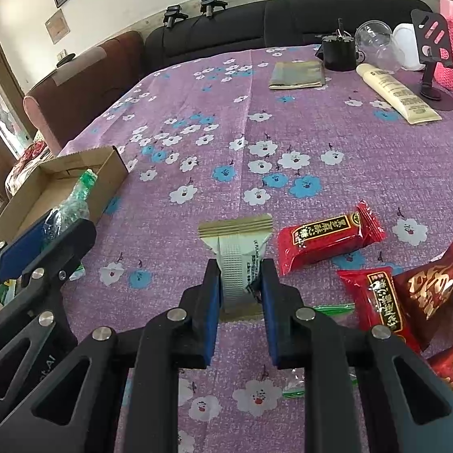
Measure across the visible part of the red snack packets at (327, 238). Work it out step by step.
Actual size ≈ 2.3 cm
Endpoints: (321, 220), (333, 256)
Size in the image = √((333 - 321)² + (256 - 220)²) = 38 px
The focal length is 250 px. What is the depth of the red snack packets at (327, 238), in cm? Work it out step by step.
Distance = focal length · actual size / size in the image = 250 · 2.3 / 38 = 15.1 cm
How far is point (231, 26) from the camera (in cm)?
111.6
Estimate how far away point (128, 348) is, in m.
0.06
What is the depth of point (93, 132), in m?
0.40
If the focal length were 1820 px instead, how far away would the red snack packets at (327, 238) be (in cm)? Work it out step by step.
Distance = focal length · actual size / size in the image = 1820 · 2.3 / 38 = 110.2 cm
